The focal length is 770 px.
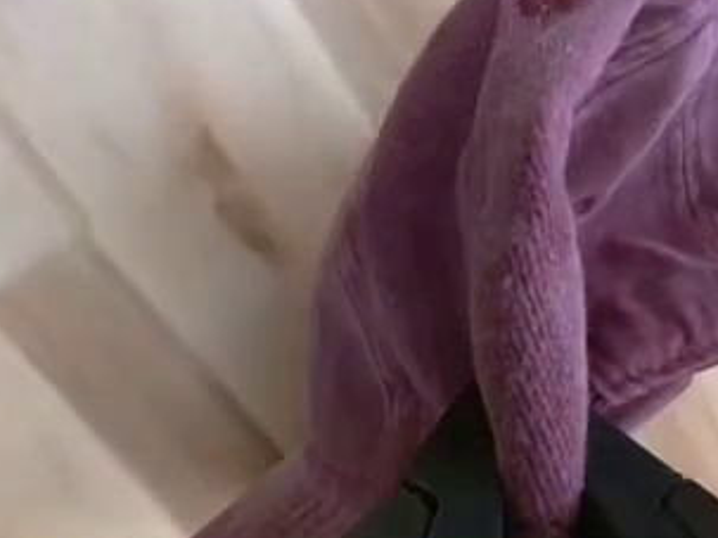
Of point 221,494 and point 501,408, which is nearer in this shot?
point 501,408

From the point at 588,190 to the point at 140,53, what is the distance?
164 millimetres

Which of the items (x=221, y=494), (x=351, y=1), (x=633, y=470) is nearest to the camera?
(x=633, y=470)

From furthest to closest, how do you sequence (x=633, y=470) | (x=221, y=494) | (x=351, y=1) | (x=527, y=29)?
1. (x=221, y=494)
2. (x=351, y=1)
3. (x=527, y=29)
4. (x=633, y=470)

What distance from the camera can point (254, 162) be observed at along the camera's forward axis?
243 millimetres

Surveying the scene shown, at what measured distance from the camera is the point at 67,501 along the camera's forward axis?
260mm

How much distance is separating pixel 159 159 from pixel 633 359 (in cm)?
16.4

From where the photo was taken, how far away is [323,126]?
0.24 metres

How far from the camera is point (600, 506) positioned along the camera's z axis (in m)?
0.07

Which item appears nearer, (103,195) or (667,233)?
(667,233)

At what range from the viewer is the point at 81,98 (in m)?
0.24

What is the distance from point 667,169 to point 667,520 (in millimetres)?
72

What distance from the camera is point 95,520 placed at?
263mm

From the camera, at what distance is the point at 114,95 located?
23.6cm

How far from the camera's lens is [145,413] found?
25.7 cm

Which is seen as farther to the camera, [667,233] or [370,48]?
[370,48]

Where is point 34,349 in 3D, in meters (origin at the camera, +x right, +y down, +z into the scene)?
(-0.099, 0.025, 0.250)

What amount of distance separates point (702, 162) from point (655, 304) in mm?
25

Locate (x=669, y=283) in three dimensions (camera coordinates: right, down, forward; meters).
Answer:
(0.052, 0.002, 0.124)

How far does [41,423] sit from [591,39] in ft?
0.71

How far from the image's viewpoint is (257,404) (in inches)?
10.19

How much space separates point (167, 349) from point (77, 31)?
3.87 inches

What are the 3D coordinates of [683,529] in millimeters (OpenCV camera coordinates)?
(28, 22, 62)
